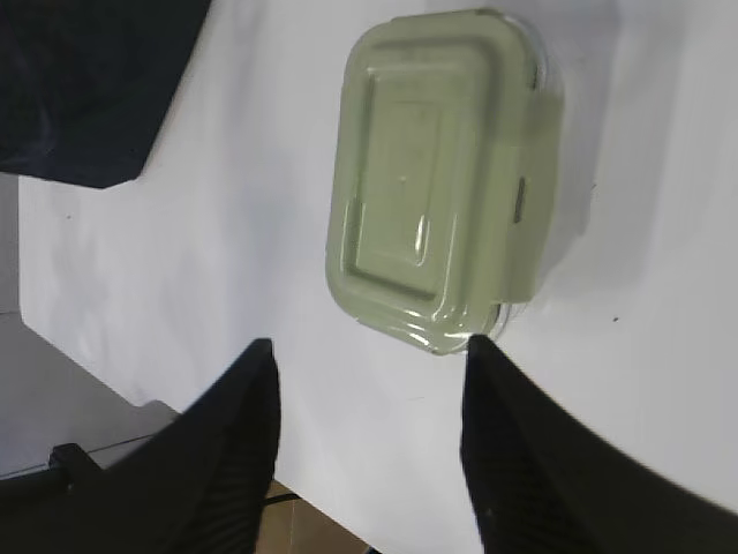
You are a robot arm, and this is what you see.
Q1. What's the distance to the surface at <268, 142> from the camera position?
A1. 0.417 metres

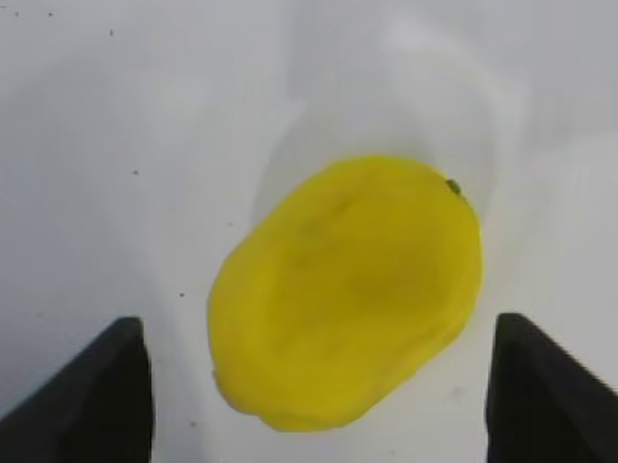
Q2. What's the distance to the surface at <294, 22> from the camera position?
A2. 0.185 metres

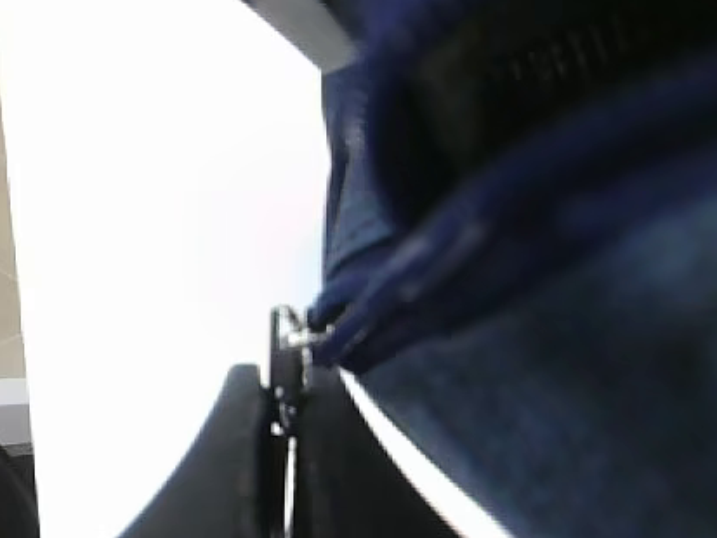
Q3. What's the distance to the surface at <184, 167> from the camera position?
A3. 0.268 metres

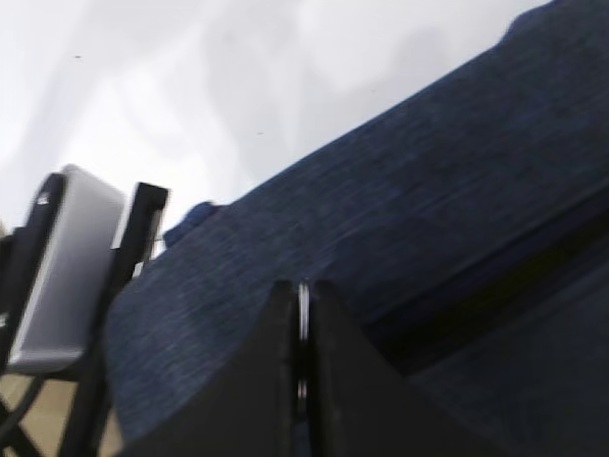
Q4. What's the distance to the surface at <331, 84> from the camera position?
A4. 0.375 metres

